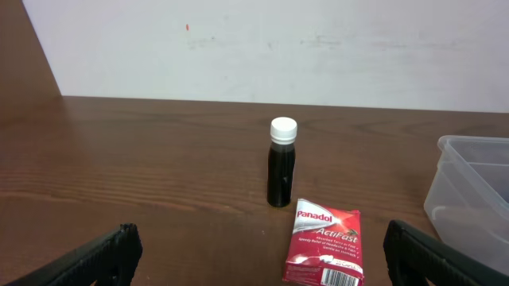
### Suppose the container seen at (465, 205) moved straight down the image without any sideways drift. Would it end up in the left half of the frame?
No.

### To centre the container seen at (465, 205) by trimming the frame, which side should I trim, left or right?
Left.

